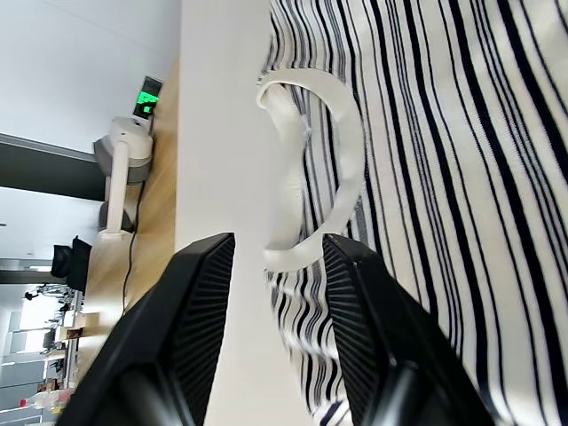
Input: Need depth of the point at (357,224) from the camera. Use inches. Return JSON.
Output: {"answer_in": 5.8}
Input: The point at (458,45) or the point at (513,324): which one is nearer the camera? Return JSON.
Output: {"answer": "point at (513,324)"}
Input: In this picture, how far from the camera is the point at (545,217)? Use inches. Return JSON.
Output: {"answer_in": 3.6}
Input: What is the distance between the camera and the point at (462,74)? Use inches. Return JSON.
Output: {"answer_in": 4.7}
Input: How far away from the viewer does the point at (493,281) sit? Use inches. Return JSON.
Output: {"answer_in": 4.0}
Input: At what distance from the camera does the point at (336,216) appear? Use inches. Return JSON.
Output: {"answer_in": 6.3}
Input: how far away is the point at (458,45) from the point at (493,281)
Use inches. Return JSON.
Output: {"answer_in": 4.2}
Input: how far between the point at (357,224) and the point at (545,217)
Use inches. Return JSON.
Output: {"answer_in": 3.0}
